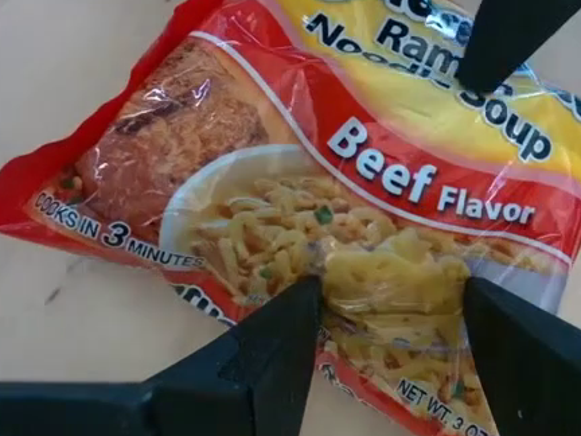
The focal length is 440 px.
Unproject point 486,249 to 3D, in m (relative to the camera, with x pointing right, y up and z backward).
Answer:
(0.049, -0.008, -0.104)

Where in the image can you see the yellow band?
(427, 104)

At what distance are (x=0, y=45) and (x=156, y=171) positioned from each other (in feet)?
0.207

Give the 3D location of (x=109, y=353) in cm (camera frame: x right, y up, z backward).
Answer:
(-4.5, -3.4, -11.6)

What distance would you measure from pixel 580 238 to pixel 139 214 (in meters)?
0.110

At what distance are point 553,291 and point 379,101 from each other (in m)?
0.065

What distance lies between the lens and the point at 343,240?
106 millimetres

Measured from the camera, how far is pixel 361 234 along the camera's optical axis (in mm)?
106

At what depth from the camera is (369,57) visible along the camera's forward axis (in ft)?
0.348

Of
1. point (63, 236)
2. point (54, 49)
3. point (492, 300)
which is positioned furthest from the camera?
point (54, 49)

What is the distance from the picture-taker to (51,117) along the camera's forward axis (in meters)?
0.126

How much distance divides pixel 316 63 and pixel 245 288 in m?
0.057

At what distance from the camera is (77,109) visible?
0.416 feet

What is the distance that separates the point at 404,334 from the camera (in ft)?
0.339

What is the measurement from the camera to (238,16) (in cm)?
10.9

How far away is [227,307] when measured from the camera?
0.357 feet

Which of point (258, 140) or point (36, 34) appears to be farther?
point (36, 34)
